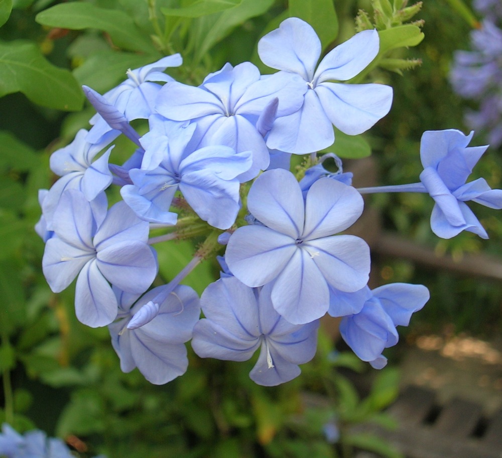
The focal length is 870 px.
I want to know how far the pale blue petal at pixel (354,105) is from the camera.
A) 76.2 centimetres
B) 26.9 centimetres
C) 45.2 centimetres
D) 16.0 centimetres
D
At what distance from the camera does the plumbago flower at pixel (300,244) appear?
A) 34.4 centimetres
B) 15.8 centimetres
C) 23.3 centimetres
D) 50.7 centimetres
B
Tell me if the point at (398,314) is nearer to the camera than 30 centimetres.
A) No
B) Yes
B
